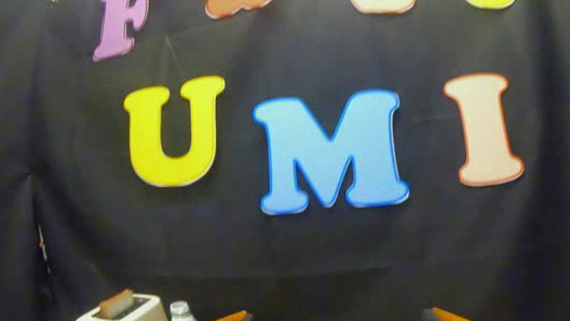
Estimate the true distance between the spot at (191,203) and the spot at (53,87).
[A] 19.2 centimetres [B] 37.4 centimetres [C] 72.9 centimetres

[C]

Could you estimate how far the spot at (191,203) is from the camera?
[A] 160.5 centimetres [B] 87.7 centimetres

[B]

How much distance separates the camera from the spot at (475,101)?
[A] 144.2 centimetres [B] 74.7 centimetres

[B]

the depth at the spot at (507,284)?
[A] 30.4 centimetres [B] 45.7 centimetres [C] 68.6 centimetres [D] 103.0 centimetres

[C]

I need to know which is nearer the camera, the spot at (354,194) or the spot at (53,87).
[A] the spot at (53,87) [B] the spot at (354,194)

[B]

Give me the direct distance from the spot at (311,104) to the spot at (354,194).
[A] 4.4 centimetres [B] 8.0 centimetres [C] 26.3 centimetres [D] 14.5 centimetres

[C]

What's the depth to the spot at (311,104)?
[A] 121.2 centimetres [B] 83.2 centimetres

[B]

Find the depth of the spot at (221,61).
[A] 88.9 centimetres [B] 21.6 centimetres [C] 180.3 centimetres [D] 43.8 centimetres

[A]

